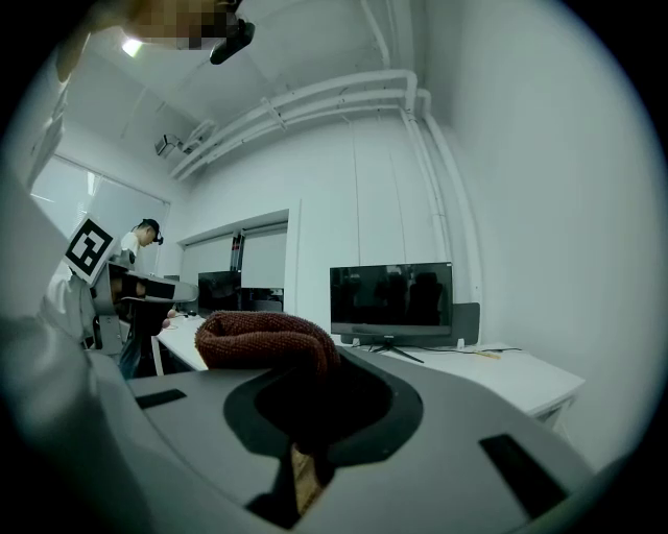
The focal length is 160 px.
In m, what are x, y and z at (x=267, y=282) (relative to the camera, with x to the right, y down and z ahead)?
(-0.611, 0.132, 1.457)

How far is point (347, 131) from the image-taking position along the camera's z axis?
1259mm

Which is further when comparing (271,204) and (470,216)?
(271,204)

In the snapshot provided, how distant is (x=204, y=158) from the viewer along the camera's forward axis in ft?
5.010

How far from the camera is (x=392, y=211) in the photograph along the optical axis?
103.3cm

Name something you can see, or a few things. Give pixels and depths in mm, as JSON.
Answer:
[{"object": "reddish cloth", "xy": [262, 340], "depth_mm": 70}]

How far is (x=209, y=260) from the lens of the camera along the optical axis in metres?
1.743

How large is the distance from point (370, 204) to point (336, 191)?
300 millimetres

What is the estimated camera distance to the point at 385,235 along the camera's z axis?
3.367 feet

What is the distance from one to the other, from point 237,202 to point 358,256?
1.460 meters

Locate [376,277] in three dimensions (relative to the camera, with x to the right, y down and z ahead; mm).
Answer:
(223, 47, 759)

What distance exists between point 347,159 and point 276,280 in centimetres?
126.7

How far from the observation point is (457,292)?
0.807m

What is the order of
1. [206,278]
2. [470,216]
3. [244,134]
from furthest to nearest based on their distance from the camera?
[244,134], [206,278], [470,216]

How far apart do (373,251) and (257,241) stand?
1208mm

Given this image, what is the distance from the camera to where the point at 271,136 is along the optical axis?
158.7 cm

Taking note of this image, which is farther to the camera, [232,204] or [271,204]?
[232,204]

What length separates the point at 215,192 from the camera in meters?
1.732
